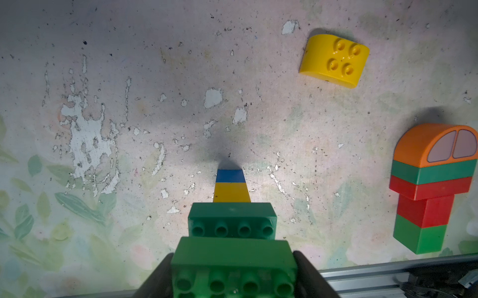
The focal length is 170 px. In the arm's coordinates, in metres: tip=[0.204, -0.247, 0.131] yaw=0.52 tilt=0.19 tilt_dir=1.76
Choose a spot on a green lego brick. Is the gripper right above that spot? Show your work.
Green lego brick: at (234, 268)
Going straight down, the gripper lands at: (228, 173)
Gap right in the image ≈ -0.001 m
Gap up in the image ≈ 0.014 m (measured in the arm's xy plane; from this camera angle, the point appears below the landing spot)
Image right, in the arm's axes = (cos(yaw), sin(yaw)) = (cos(0.52), sin(0.52)) = (0.868, 0.497)
Image up, in the arm's axes = (-sin(yaw), cos(yaw)) = (-0.497, 0.868)
Move = gap right * image right + gap up * image up = -0.001 * (0.868, 0.497) + 0.014 * (-0.497, 0.868) = (-0.008, 0.012) m
Goal = tip + move = (0.204, -0.247) + (-0.008, 0.012) = (0.196, -0.235) m
Distance to move = sqrt((-0.008)^2 + 0.012^2) = 0.014 m
Lined up (within 0.02 m)? 0.014 < 0.02, so yes
